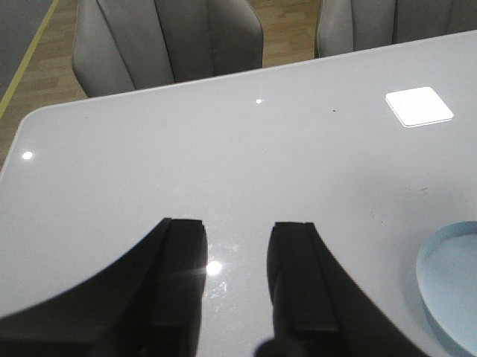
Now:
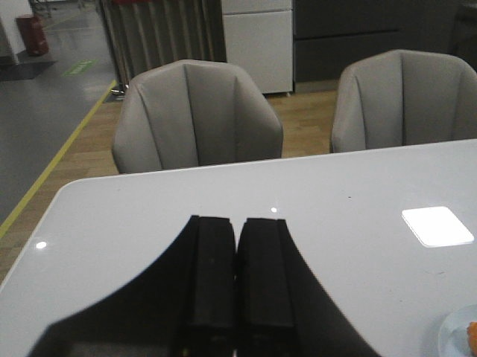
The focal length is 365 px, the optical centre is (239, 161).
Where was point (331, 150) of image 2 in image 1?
[316, 52]
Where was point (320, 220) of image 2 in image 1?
[303, 140]
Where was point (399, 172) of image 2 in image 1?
[387, 77]
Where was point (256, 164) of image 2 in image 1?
[234, 78]
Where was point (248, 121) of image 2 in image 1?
[223, 23]
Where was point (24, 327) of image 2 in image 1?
[10, 275]
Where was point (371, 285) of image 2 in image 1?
[354, 207]
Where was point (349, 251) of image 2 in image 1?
[333, 172]
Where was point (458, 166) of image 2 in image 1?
[451, 67]
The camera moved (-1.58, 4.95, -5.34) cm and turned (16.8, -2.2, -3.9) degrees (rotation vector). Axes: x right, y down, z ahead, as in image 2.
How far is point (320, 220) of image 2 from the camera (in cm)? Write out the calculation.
Match in image 1: (303, 140)
Lens distortion: small
Without the rotation = (303, 140) rotated by (-16.8, 2.2, 3.9) degrees = (317, 254)
Parallax in y = 254 - 220 = 34 px
Pixels from centre = 254 - 161 = 93 px
Depth = (focal length × move down - pixels from centre × move ahead) / parallax = (365 × 4.95 - 93 × (-5.34)) / 34 = (1806.75 - (-496.62)) / 34 = 2303.37 / 34 = 67.7 cm
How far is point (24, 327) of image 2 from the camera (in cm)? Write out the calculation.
Match in image 1: (10, 275)
Lens distortion: small
Without the rotation = (10, 275) rotated by (-16.8, 2.2, 3.9) degrees = (-13, 385)
Parallax in y = 385 - 327 = 58 px
Pixels from centre = 385 - 161 = 224 px
Depth = (focal length × move down - pixels from centre × move ahead) / parallax = (365 × 4.95 - 224 × (-5.34)) / 58 = (1806.75 - (-1196.16)) / 58 = 3002.91 / 58 = 51.8 cm
